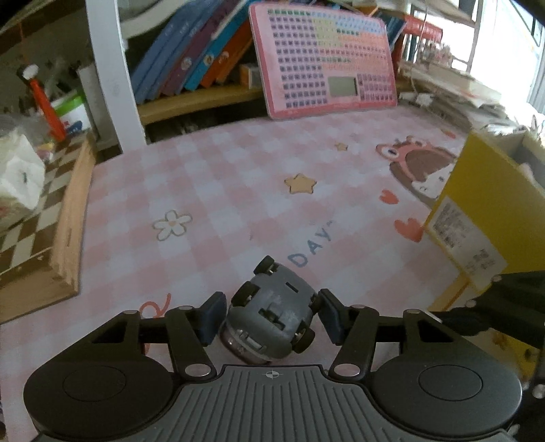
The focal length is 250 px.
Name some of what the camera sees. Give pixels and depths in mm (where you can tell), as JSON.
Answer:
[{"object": "tissue pack", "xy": [17, 177]}, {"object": "white post", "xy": [112, 75], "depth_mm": 239}, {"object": "wooden chessboard box", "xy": [44, 238]}, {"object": "pink checked mat", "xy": [221, 177], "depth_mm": 281}, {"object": "yellow container", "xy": [484, 211], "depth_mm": 159}, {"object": "pink keypad toy", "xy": [327, 61], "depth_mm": 371}]

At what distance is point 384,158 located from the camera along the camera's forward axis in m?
0.320

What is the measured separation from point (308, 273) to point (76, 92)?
0.461 metres

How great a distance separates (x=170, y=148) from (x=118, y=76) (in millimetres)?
137

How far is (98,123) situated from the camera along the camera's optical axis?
328 millimetres

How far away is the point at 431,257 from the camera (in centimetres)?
21.1

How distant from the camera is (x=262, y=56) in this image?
326 mm

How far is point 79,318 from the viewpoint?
16.1cm

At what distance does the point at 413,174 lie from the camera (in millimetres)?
300

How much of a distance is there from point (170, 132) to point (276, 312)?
366 mm

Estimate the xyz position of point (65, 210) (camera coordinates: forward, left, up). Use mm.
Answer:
(189, 206, 23)

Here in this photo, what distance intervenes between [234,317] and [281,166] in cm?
21.7

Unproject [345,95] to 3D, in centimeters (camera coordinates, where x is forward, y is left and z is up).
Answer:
(41.0, -13.6, 26.0)

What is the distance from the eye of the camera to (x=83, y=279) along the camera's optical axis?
0.186 meters

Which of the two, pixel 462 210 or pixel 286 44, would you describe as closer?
pixel 462 210

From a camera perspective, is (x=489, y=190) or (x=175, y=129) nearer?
(x=489, y=190)

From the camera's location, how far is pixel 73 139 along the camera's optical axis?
0.922 ft

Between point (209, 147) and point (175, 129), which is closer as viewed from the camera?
point (209, 147)
